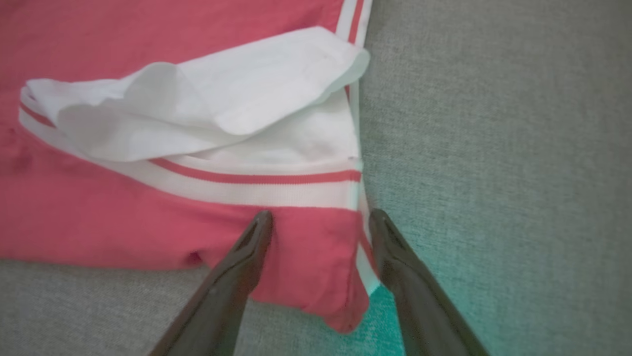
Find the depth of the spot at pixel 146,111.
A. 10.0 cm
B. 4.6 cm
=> A
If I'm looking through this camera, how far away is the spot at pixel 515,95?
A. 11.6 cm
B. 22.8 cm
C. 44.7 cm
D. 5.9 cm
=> A
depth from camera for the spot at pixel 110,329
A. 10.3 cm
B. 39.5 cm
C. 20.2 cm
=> A
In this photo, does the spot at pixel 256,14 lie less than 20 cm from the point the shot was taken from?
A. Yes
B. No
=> A
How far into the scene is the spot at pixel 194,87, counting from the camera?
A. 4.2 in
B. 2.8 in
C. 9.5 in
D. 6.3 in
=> A
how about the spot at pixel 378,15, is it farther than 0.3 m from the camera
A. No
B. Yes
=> A
